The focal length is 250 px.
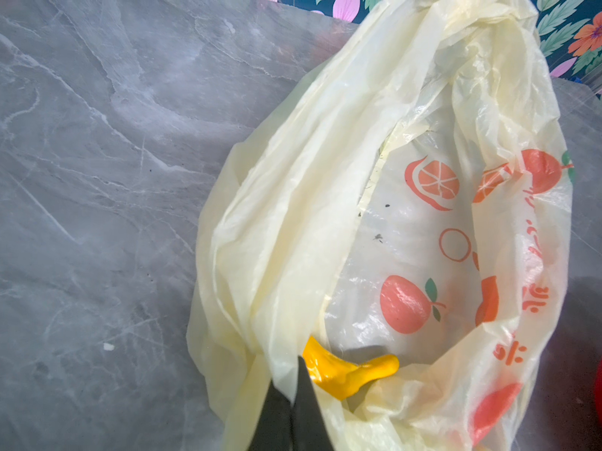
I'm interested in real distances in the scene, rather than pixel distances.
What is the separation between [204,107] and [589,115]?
68.9 cm

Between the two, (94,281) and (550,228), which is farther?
(550,228)

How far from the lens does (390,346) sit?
190 millimetres

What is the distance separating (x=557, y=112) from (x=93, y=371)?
0.376 m

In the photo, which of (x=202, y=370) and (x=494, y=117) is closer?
(x=202, y=370)

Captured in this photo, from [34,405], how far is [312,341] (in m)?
0.148

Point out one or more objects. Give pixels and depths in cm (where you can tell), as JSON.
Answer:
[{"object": "yellow banana", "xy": [344, 370], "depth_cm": 16.0}, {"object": "bag", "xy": [298, 195]}]

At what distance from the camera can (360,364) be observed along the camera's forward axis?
0.591 ft

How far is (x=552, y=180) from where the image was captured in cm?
20.5

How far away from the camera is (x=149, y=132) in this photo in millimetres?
206

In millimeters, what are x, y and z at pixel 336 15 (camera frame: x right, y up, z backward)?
(53, 303, -394)

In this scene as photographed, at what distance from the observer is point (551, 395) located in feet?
0.692

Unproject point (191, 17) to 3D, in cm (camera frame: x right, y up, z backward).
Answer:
(-12.5, 22.1, -28.5)

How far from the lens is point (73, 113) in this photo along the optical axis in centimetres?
19.4

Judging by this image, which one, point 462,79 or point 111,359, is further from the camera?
point 462,79

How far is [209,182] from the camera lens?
203 mm

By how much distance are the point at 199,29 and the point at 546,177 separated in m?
0.359

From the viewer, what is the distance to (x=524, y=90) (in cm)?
22.2
